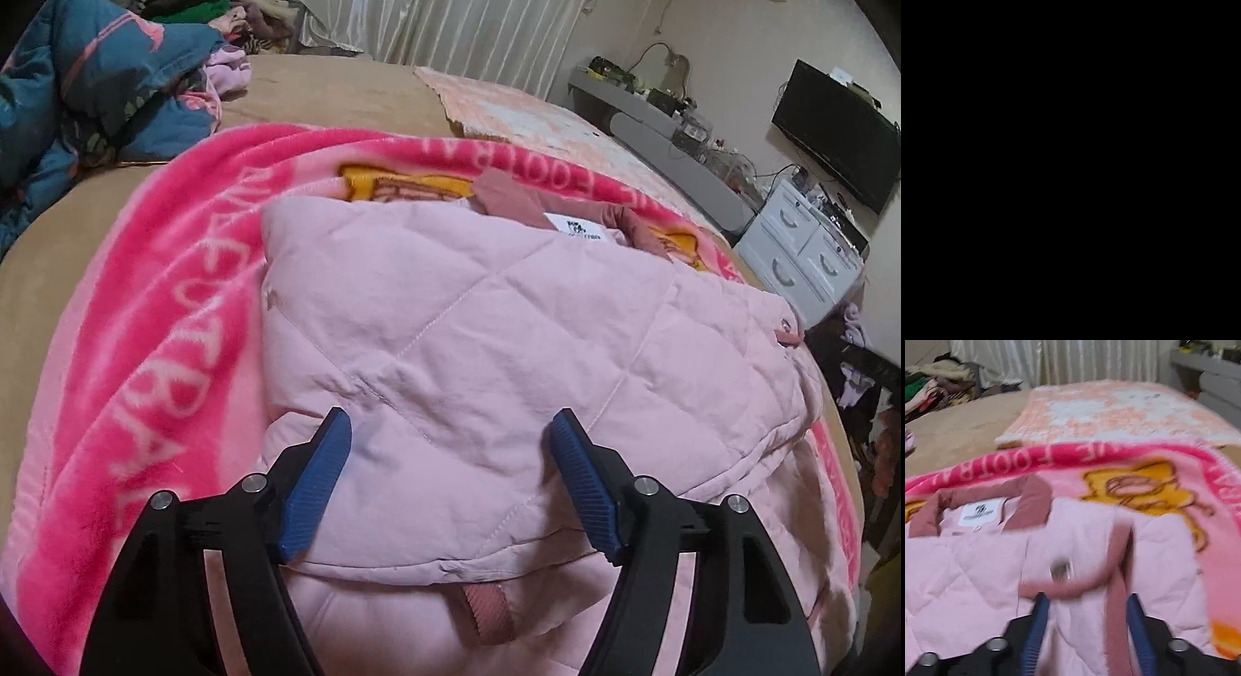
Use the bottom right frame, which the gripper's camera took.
> What is the distance between the camera and point (1014, 530) (inches)? Tell me briefly.
11 inches from the camera.
> So how far away from us is the peach patterned mat @ (1112, 412) in this picture (inches)? Tell me briefly.
29 inches from the camera.
> In this image, is the ribbed sleeve cuff @ (1120, 626) over 2 inches away from the camera? Answer yes or no.
yes
> Depth of point (1098, 487) from the viewer (inches)? Tell me briefly.
15 inches or so.
> How far back from point (954, 662) is point (1095, 393) along the optical axis (inches)? Tell me briefly.
Around 38 inches deeper.
> Out of point (1013, 651) and point (1164, 487), which is closer in? Tell me briefly.
I'd say point (1013, 651).
> camera to point (1207, 664) distance pls
Report lengths in inches. Tell me briefly.
The camera is 2 inches from point (1207, 664).
